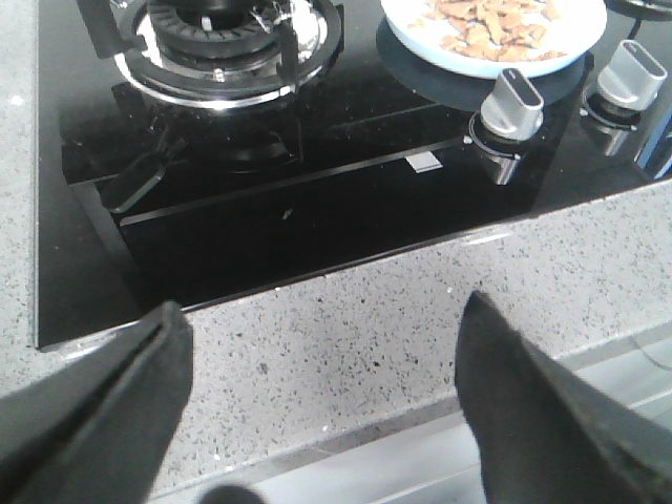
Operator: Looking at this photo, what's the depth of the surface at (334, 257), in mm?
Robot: I'd say 307mm.
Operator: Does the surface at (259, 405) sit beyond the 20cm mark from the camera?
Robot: Yes.
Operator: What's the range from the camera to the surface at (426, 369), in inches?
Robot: 10.7in.
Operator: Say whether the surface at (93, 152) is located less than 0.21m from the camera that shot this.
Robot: No.
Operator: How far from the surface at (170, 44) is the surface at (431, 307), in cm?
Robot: Looks like 27.0cm.
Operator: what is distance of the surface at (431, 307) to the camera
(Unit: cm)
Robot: It's 29.3cm away.
